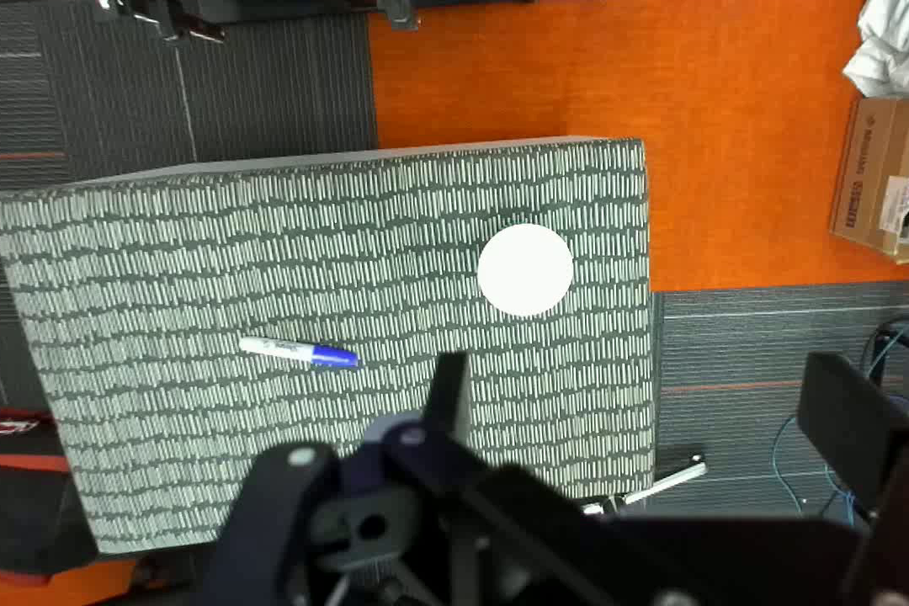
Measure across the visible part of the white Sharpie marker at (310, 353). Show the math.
Actual size ≈ 14.0 cm
Opposite edges: (239, 341), (357, 361)
Size in pixels = √((357 - 239)² + (361 - 341)²) = 120 px
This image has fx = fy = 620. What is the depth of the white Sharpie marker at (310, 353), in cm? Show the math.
Depth = focal length · actual size / size in pixels = 620 · 14.0 / 120 = 72.3 cm
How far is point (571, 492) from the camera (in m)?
0.87
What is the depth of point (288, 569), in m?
0.08
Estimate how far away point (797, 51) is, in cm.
133.3
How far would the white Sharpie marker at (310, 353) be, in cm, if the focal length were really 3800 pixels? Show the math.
Depth = focal length · actual size / size in pixels = 3800 · 14.0 / 120 = 443.3 cm
